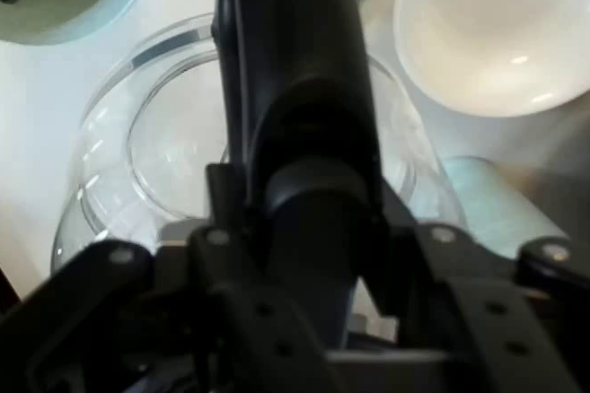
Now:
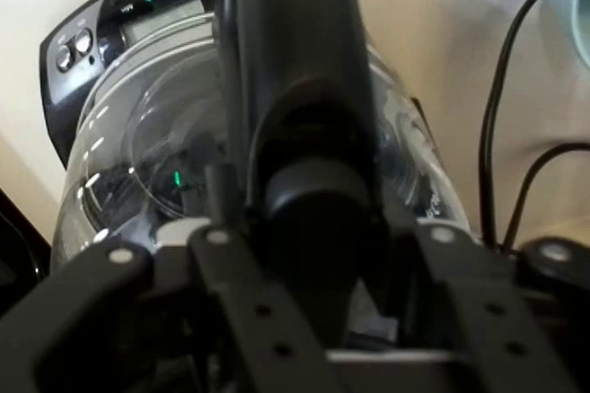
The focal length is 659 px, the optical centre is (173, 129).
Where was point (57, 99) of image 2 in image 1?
hidden
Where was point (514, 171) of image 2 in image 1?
hidden
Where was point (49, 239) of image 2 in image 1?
hidden
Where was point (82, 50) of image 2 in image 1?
hidden
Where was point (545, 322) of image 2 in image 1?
on the gripper
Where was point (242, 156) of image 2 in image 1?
on the gripper
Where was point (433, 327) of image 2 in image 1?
on the gripper
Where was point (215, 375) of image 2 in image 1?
on the gripper
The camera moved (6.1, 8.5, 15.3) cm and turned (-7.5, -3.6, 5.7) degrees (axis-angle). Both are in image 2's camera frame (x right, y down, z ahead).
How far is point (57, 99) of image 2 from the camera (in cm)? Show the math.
In image 1: hidden, so can't triangulate
Depth: about 29.7 cm
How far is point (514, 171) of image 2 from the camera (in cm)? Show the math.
In image 1: hidden, so can't triangulate
Depth: about 38.1 cm
